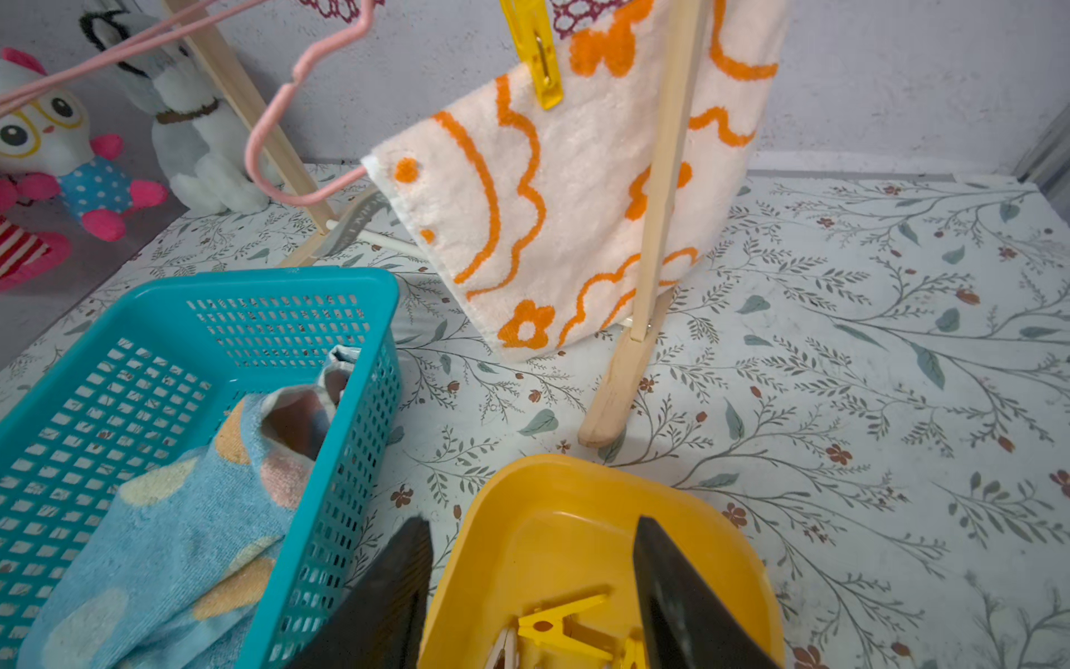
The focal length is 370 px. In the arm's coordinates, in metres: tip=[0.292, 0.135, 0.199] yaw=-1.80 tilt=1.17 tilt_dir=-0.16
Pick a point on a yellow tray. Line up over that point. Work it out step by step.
Yellow tray: at (548, 533)
Going straight down, the gripper lands at: (581, 613)
Offset right in the picture ≈ -0.021 m
Offset up in the picture ≈ 0.044 m
Picture right, in the arm's axes = (cos(yaw), sin(yaw)) = (cos(-1.80), sin(-1.80)) = (-0.227, -0.974)
Picture up, in the arm's axes = (-sin(yaw), cos(yaw)) = (0.974, -0.227)
Move = offset right * picture right + offset up * picture up = -0.021 * (-0.227, -0.974) + 0.044 * (0.974, -0.227) = (0.048, 0.010) m
Goal = tip + move = (0.292, 0.135) + (0.048, 0.010) = (0.340, 0.145) m
Distance to move = sqrt(0.048^2 + 0.010^2) = 0.049 m
Lined up already (within 0.02 m)? 0.049 >= 0.02, so no
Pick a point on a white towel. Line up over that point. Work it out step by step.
White towel: at (514, 187)
Going straight down, the gripper lands at: (581, 613)
Offset right in the picture ≈ -0.012 m
Offset up in the picture ≈ 0.169 m
Picture right, in the arm's axes = (cos(yaw), sin(yaw)) = (cos(-1.80), sin(-1.80)) = (-0.227, -0.974)
Picture up, in the arm's axes = (-sin(yaw), cos(yaw)) = (0.974, -0.227)
Move = offset right * picture right + offset up * picture up = -0.012 * (-0.227, -0.974) + 0.169 * (0.974, -0.227) = (0.167, -0.027) m
Goal = tip + move = (0.292, 0.135) + (0.167, -0.027) = (0.459, 0.108) m
Distance to move = sqrt(0.167^2 + (-0.027)^2) = 0.169 m
Lined up already (within 0.02 m)? 0.169 >= 0.02, so no
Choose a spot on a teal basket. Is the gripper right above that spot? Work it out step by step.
Teal basket: at (198, 340)
Going straight down, the gripper lands at: (581, 613)
Offset right in the picture ≈ -0.344 m
Offset up in the picture ≈ 0.196 m
Picture right, in the arm's axes = (cos(yaw), sin(yaw)) = (cos(-1.80), sin(-1.80)) = (-0.227, -0.974)
Picture up, in the arm's axes = (-sin(yaw), cos(yaw)) = (0.974, -0.227)
Move = offset right * picture right + offset up * picture up = -0.344 * (-0.227, -0.974) + 0.196 * (0.974, -0.227) = (0.269, 0.291) m
Goal = tip + move = (0.292, 0.135) + (0.269, 0.291) = (0.561, 0.426) m
Distance to move = sqrt(0.269^2 + 0.291^2) = 0.396 m
Lined up (within 0.02 m)? 0.396 >= 0.02, so no
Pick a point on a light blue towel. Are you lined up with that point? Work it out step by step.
Light blue towel: at (154, 600)
Going straight down, the gripper lands at: (581, 613)
Offset right in the picture ≈ -0.222 m
Offset up in the picture ≈ 0.001 m
Picture right, in the arm's axes = (cos(yaw), sin(yaw)) = (cos(-1.80), sin(-1.80)) = (-0.227, -0.974)
Picture up, in the arm's axes = (-sin(yaw), cos(yaw)) = (0.974, -0.227)
Move = offset right * picture right + offset up * picture up = -0.222 * (-0.227, -0.974) + 0.001 * (0.974, -0.227) = (0.051, 0.216) m
Goal = tip + move = (0.292, 0.135) + (0.051, 0.216) = (0.343, 0.351) m
Distance to move = sqrt(0.051^2 + 0.216^2) = 0.222 m
Lined up (within 0.02 m)? 0.222 >= 0.02, so no
